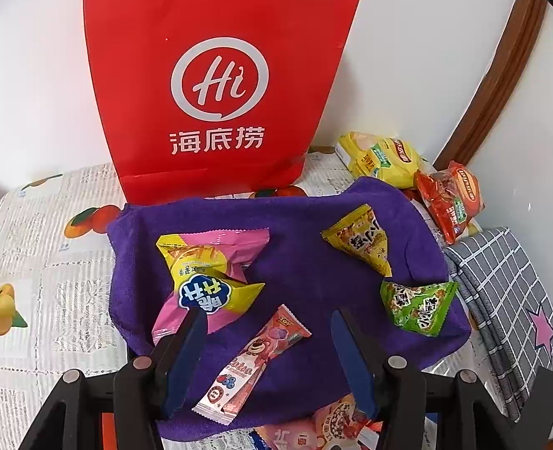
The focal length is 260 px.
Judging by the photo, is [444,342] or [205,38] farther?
[444,342]

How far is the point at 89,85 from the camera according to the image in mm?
228

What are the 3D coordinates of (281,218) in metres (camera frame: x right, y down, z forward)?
(0.006, -0.007, 0.285)

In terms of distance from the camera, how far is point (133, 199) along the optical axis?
0.27m

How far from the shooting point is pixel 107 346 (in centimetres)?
17.5

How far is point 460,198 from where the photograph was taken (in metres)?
0.35

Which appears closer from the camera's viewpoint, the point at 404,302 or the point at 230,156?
the point at 404,302

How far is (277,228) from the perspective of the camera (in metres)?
0.28

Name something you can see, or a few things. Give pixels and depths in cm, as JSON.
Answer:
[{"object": "purple towel", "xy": [295, 249], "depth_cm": 27.7}, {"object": "red paper bag", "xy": [215, 81], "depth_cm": 19.1}, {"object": "pink strawberry stick packet", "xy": [252, 361], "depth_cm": 16.7}, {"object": "green triangular packet", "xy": [419, 302], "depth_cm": 20.9}, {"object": "pink-and-yellow bag", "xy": [207, 278], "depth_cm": 17.4}, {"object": "yellow triangular packet", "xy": [362, 241], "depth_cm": 25.9}]

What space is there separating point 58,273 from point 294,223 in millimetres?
279

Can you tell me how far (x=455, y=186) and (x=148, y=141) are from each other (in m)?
0.44

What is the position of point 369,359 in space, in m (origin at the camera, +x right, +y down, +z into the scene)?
(0.032, 0.044, 0.074)

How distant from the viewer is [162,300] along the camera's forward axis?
8.18 inches

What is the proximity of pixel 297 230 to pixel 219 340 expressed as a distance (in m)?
0.15

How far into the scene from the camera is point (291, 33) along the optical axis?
172mm

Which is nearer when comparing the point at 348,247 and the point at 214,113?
the point at 214,113

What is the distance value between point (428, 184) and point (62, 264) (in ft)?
1.69

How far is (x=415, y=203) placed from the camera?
398 millimetres
